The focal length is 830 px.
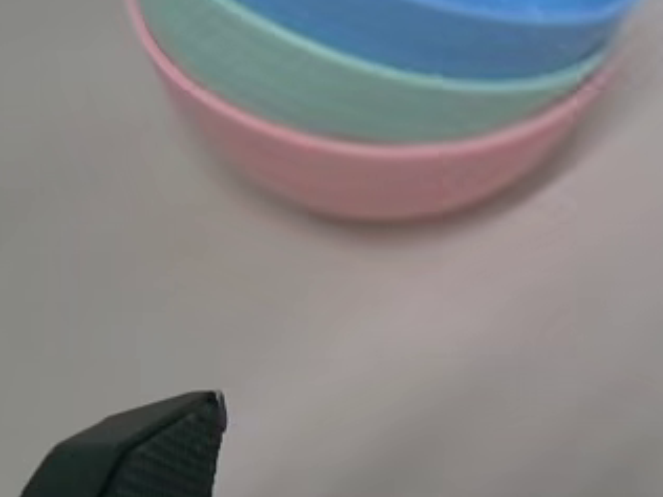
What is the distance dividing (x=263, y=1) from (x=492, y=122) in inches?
2.51

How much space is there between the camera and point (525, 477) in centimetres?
20.1

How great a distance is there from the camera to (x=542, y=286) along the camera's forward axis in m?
0.239

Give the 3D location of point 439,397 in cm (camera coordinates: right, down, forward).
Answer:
(2.8, 3.9, 21.4)

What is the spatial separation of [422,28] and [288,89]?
3.6cm

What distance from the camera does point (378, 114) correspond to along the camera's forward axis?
20.3 centimetres

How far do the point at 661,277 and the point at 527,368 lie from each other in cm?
5.7

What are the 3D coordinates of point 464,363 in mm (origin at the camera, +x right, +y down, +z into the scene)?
(36, 31, 221)

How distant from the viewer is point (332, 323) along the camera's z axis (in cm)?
22.4

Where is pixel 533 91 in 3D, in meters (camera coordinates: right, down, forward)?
(0.051, -0.040, 0.208)

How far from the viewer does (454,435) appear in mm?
208

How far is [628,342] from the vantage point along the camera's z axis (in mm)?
228

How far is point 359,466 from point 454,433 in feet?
0.086

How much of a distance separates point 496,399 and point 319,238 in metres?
0.068

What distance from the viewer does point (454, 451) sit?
204mm

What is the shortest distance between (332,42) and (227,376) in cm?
8.6

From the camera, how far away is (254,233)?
238 millimetres

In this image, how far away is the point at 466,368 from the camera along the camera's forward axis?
221mm
